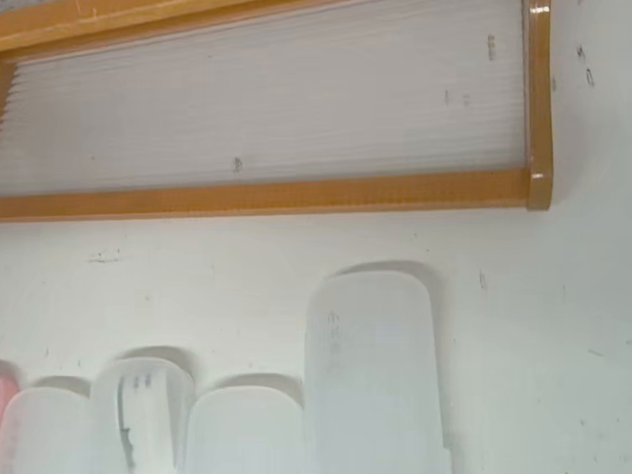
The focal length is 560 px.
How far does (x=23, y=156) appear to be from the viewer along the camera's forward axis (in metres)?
0.436

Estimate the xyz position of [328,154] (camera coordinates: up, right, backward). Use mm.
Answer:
(50, 5, -383)

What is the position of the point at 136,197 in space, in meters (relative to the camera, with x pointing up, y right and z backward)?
(0.026, -0.128, -0.385)

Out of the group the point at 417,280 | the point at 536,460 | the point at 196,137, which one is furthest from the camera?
the point at 196,137

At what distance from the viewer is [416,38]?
1.313 feet

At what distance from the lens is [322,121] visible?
0.393 m

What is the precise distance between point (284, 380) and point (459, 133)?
0.574 ft

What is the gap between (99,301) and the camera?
38.7 centimetres

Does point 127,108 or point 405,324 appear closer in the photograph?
point 405,324

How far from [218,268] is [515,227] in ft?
0.584

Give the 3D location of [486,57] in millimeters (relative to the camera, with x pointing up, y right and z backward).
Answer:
(104, 100, -386)

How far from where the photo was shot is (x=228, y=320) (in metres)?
0.365

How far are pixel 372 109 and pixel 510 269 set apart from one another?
4.91 inches

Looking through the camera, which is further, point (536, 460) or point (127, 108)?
point (127, 108)

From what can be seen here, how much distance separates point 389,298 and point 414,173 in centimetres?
7.3

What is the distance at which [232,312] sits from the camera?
365 millimetres

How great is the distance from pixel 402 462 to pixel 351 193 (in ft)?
0.472

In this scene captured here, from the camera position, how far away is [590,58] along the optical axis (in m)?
0.385

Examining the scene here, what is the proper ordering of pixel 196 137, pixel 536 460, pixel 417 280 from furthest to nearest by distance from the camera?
pixel 196 137 → pixel 417 280 → pixel 536 460

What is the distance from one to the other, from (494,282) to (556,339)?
39 millimetres

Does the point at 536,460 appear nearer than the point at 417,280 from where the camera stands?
Yes

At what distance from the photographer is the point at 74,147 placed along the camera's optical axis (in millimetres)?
428

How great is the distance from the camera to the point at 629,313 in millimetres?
330
